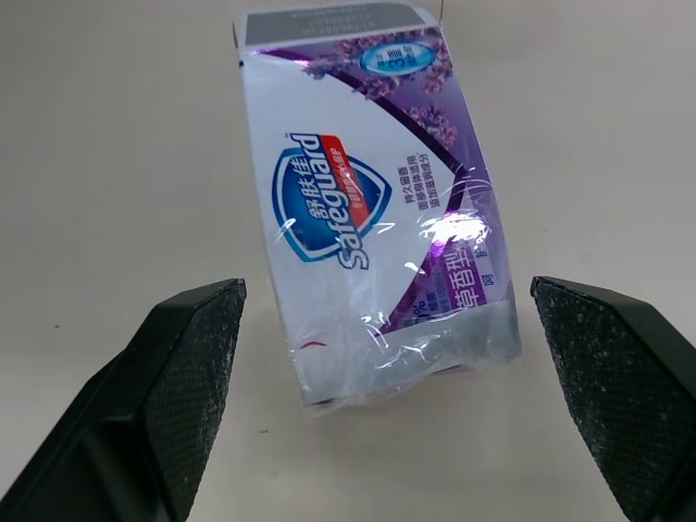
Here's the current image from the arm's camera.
the surface at 328,296 depth - 9.4 centimeters
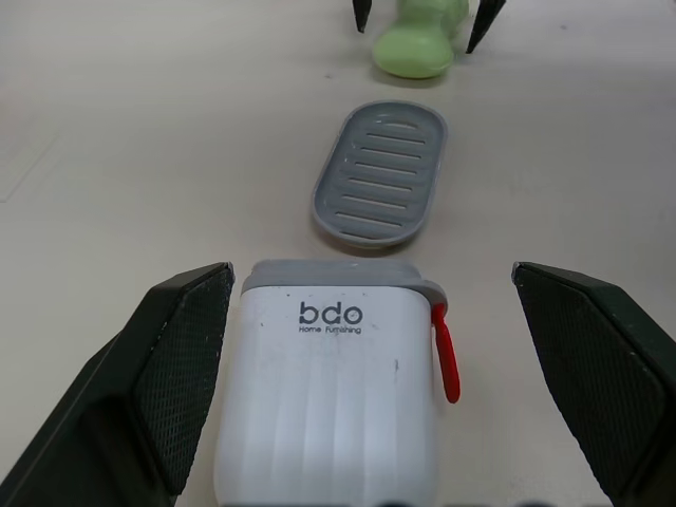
the surface at 411,367 depth - 12.0 centimeters
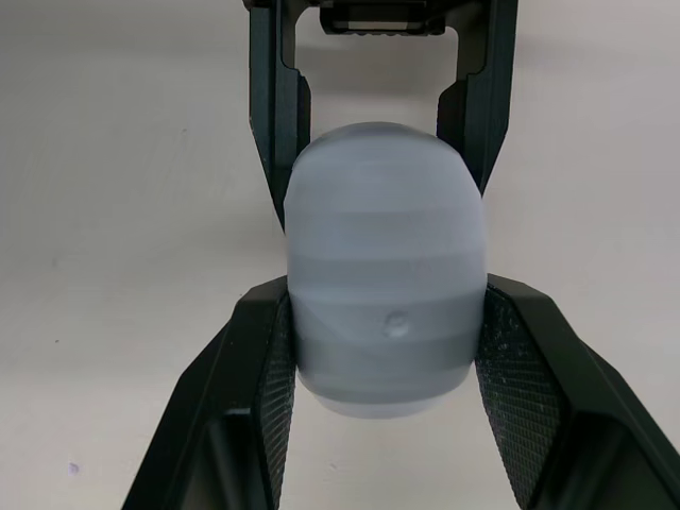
the surface at 461,256 depth - 8.1 centimeters
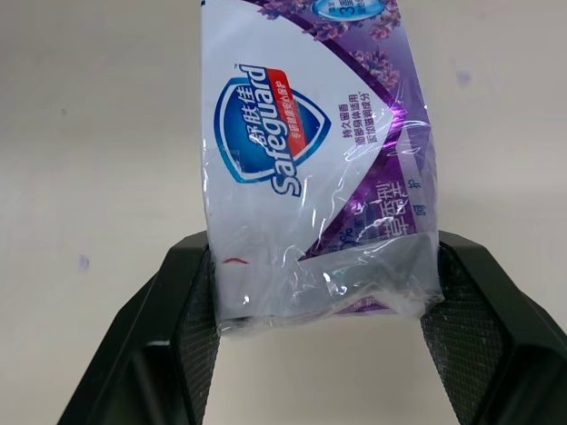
the surface at 223,86 depth - 8.7 centimeters
